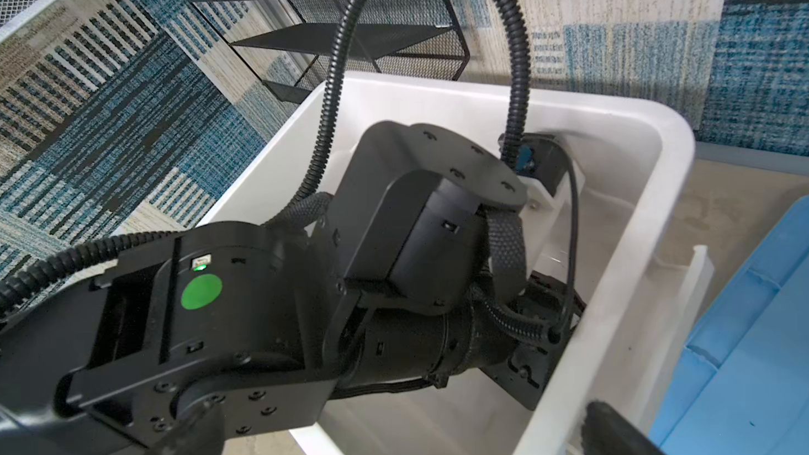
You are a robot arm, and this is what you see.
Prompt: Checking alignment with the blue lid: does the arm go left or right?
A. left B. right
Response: B.

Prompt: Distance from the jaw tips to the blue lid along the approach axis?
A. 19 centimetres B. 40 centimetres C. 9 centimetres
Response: C.

